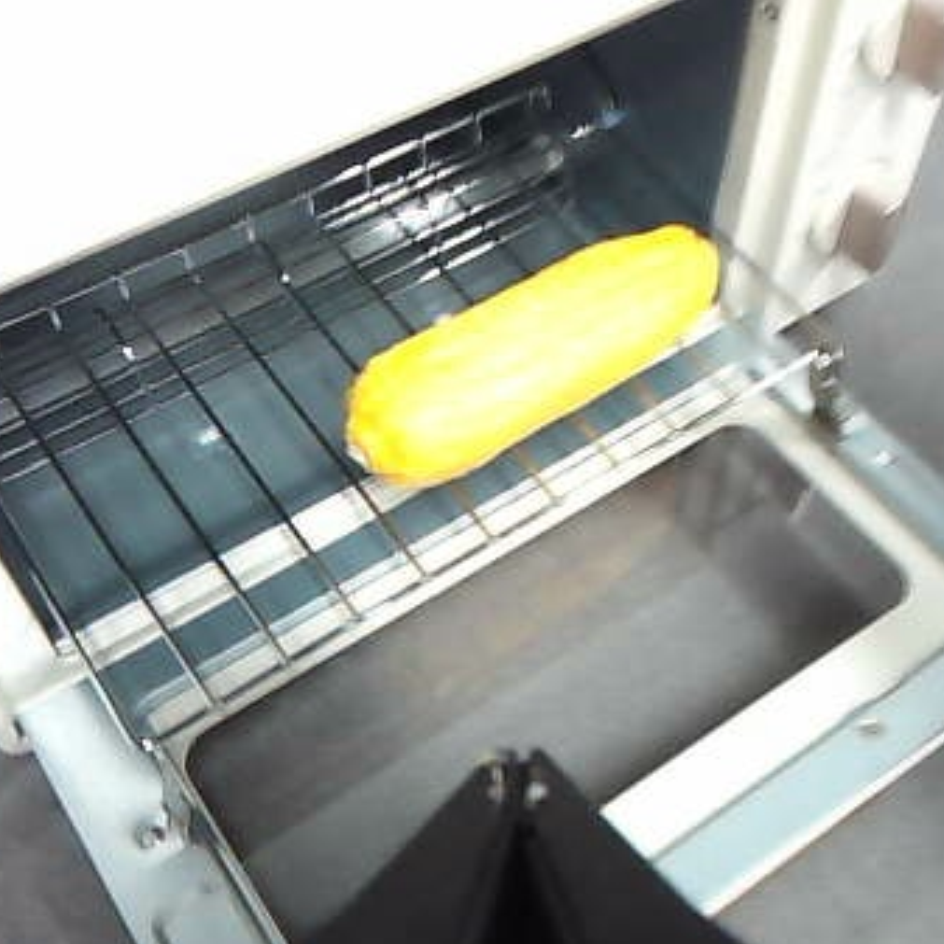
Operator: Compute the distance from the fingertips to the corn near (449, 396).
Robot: My estimate: 9.9 inches.
